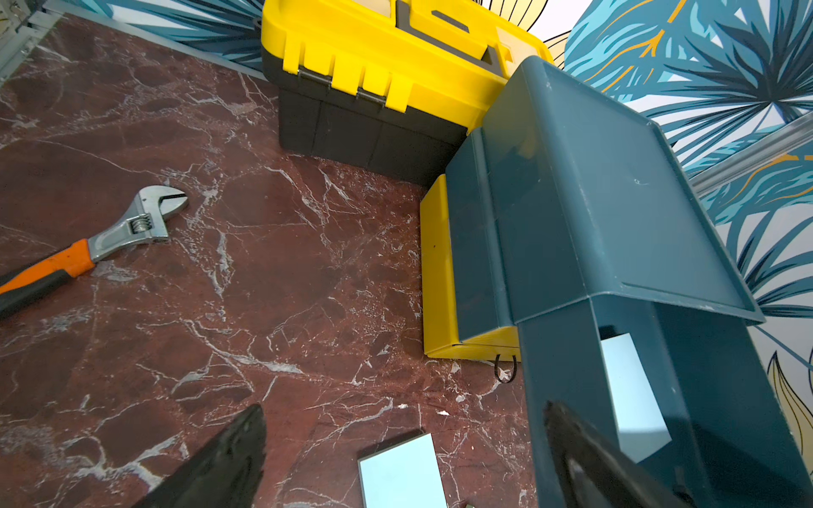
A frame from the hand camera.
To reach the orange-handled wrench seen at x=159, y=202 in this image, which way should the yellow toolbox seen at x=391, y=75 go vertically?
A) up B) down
B
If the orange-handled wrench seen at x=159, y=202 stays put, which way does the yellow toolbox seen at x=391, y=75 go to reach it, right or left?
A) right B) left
B
